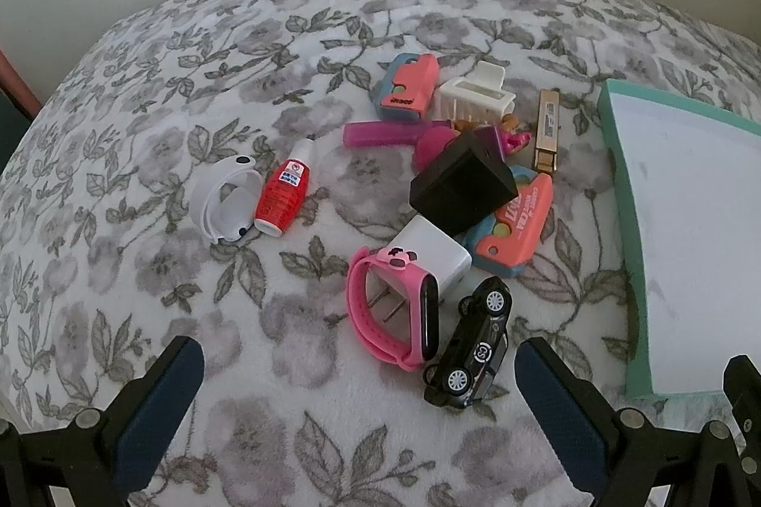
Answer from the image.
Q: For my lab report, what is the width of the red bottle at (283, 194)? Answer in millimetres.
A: 28 mm
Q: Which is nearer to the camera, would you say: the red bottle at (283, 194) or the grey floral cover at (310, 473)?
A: The grey floral cover
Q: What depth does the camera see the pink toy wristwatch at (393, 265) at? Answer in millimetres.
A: 180 mm
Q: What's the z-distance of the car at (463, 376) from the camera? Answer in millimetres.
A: 162 mm
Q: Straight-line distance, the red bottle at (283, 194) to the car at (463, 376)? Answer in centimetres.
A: 16.2 cm
